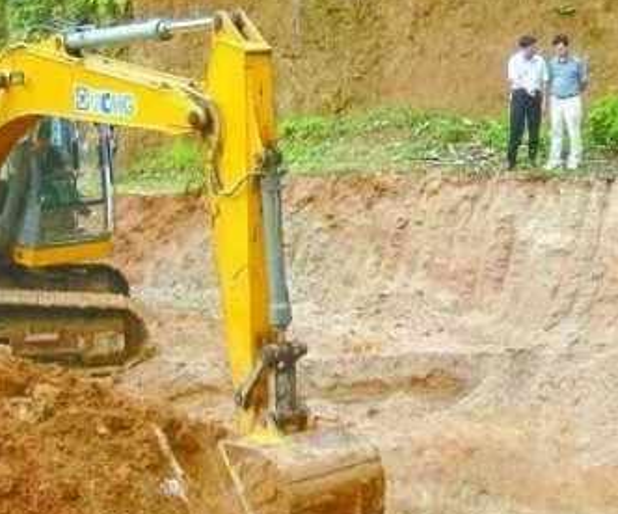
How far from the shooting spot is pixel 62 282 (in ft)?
39.5

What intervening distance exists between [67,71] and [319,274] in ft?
19.1

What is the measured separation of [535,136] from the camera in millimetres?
14537

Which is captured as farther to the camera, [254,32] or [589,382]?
[589,382]

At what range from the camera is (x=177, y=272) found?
15.9 m

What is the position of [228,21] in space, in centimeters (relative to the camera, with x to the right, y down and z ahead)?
(-38, -112, 735)

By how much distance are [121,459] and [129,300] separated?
12.3 feet

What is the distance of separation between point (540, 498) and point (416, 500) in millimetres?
812

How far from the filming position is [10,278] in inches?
467

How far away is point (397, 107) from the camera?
17038 millimetres

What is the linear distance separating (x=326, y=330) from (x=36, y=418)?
516cm

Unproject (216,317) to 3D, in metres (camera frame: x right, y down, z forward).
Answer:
(-0.83, 0.54, 14.08)

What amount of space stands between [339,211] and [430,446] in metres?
4.96

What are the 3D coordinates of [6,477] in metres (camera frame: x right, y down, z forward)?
(-1.46, 1.07, 7.58)

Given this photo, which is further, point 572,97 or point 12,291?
point 572,97

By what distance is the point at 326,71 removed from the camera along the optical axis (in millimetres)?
17926

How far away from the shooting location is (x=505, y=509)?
31.9ft

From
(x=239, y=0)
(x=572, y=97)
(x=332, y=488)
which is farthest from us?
(x=239, y=0)

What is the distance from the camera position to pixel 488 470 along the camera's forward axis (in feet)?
33.4

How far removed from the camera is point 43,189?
11452mm

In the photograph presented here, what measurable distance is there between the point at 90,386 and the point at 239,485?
2361mm

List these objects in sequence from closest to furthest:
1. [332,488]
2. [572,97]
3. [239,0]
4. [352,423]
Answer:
[332,488]
[352,423]
[572,97]
[239,0]

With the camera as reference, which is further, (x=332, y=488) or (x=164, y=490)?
(x=164, y=490)
